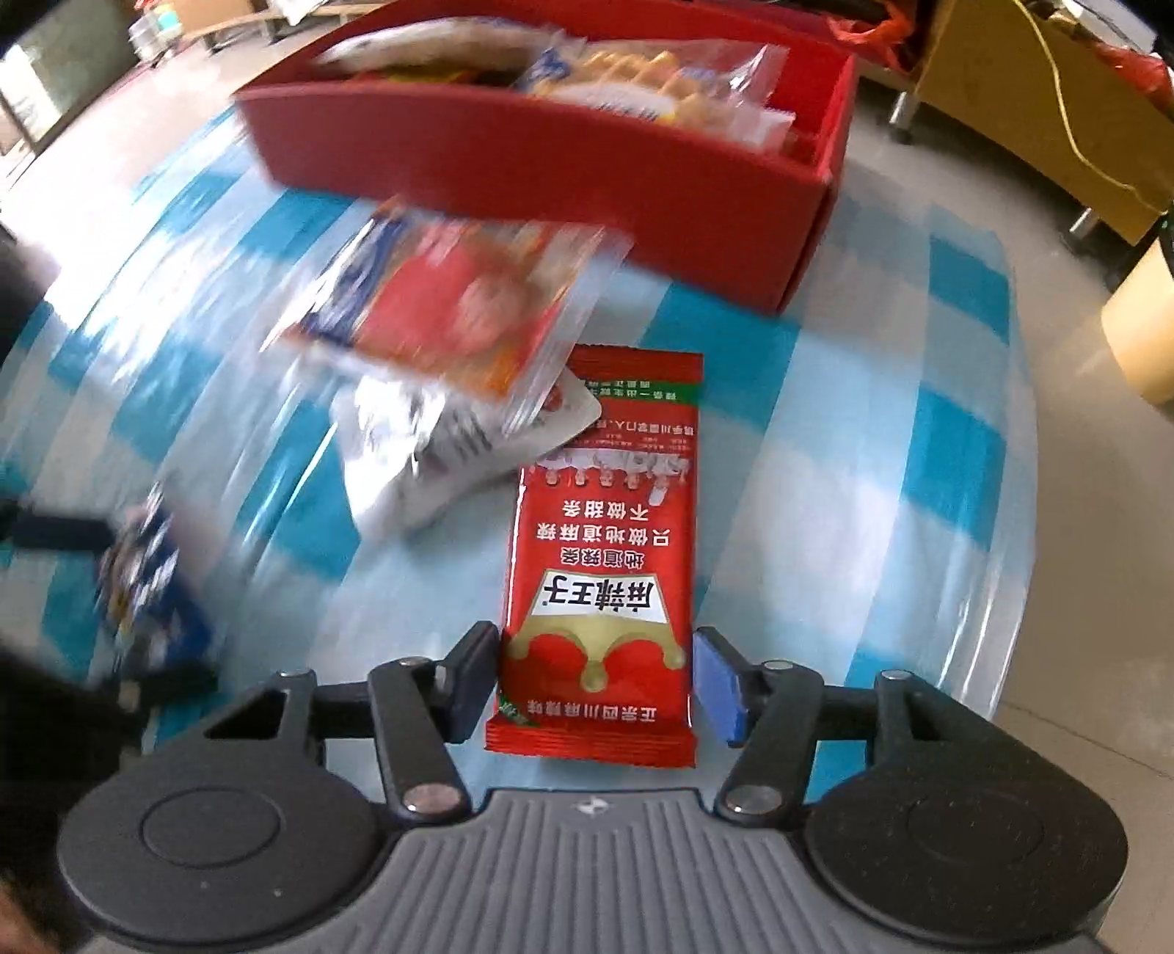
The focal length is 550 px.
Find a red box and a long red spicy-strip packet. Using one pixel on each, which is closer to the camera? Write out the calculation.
Red box: at (719, 216), depth ~ 16.7 cm
Long red spicy-strip packet: at (596, 630), depth ~ 14.0 cm
Depths: 14.0 < 16.7
Closer: long red spicy-strip packet
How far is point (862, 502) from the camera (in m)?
0.179
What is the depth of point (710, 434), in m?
0.186
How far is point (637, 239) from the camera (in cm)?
19.3
